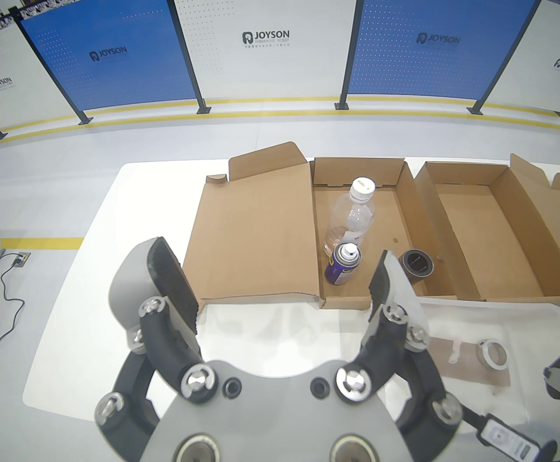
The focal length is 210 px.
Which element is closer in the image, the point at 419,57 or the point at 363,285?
the point at 363,285

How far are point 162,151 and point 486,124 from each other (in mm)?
3270

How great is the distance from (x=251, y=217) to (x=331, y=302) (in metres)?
0.23

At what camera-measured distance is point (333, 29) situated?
1.65m

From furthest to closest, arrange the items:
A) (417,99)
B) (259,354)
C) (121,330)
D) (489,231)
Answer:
(417,99) > (489,231) > (121,330) > (259,354)

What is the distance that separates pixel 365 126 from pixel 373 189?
6.993ft

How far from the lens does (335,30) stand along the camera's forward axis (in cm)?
165.2

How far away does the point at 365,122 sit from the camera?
2017 millimetres

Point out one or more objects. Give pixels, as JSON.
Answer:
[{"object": "floor socket", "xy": [19, 258]}]

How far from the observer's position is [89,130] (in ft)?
7.22

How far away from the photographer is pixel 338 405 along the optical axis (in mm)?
56

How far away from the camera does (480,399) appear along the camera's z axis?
0.29 m

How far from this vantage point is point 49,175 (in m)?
1.84

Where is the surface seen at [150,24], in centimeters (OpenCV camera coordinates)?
(-106.8, -182.9, 160.6)

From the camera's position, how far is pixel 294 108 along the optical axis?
2.15 meters

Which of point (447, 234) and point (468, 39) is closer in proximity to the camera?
point (447, 234)

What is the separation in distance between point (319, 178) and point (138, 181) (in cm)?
48.6

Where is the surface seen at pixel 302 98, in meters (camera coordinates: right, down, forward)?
(0.275, -1.517, 2.186)
